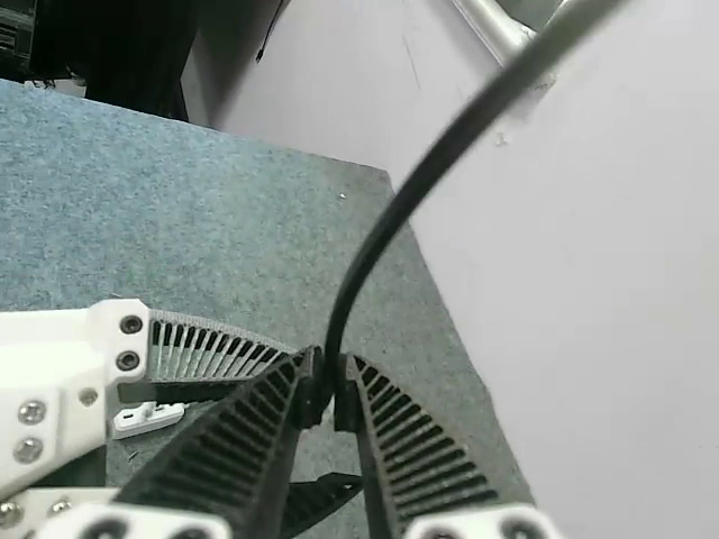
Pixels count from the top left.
Operator: At what distance from the camera does the point at (146, 256) appear? (in centimeters)
Robot: 47.7 cm
Operator: Which is at less depth: the point at (581, 111) or the point at (133, 469)?
Robot: The point at (133, 469)
Operator: Depth-wise, which is further back, the point at (367, 103) or the point at (513, 168)?
Robot: The point at (367, 103)
Operator: Roughly how far is the point at (500, 138) from the point at (513, 168) in the actual scene? (in centimeters)
Robot: 4.8 cm
Operator: How far apart, point to point, are the point at (367, 103) and the point at (146, 256)? (in centimeters)
Robot: 51.3 cm
Operator: What's the distance between the point at (133, 469) and the point at (581, 111)? (in centimeters)
Robot: 53.1 cm
